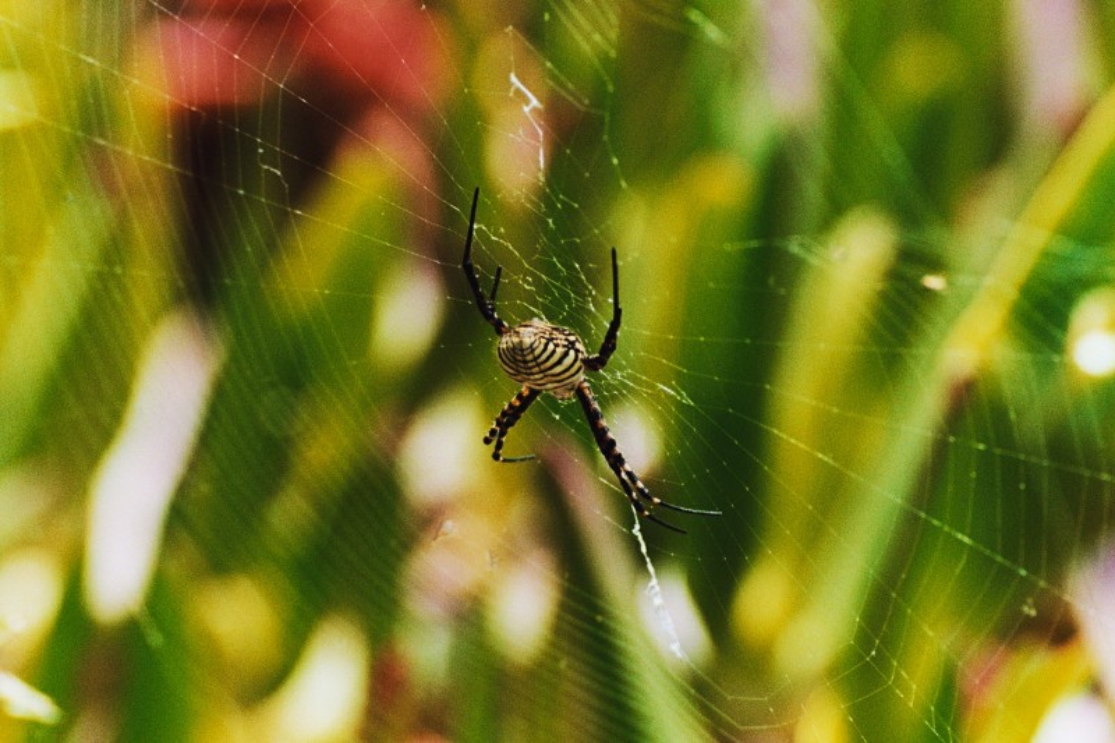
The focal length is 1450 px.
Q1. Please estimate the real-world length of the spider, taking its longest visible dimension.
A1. At its longest, the spider measures roughly 2.3 inches.

